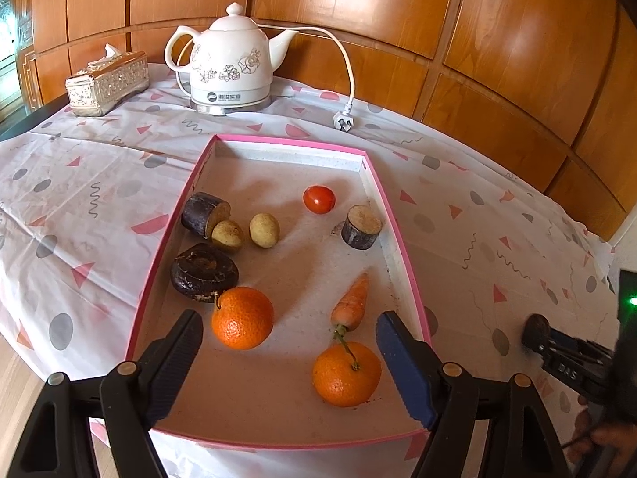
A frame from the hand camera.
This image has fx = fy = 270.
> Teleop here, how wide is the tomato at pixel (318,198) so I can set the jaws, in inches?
1.2 inches
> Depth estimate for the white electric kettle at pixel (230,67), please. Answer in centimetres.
35.4 centimetres
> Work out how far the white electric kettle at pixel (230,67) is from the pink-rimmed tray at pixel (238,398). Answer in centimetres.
42.8 centimetres
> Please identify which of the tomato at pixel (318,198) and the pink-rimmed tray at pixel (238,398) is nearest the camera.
the pink-rimmed tray
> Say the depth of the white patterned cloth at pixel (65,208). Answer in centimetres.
23.2 centimetres
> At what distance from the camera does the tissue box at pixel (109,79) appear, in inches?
14.9 inches
